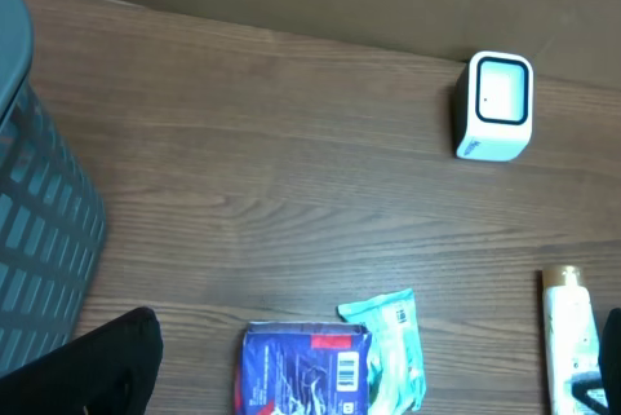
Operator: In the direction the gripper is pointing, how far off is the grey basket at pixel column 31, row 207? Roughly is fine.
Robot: 18 cm
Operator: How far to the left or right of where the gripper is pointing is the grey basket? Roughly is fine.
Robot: 24 cm to the left
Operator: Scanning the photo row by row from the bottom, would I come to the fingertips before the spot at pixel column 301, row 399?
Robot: no
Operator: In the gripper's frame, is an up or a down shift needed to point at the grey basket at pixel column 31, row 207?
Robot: down
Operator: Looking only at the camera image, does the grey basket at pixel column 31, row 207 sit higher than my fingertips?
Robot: yes
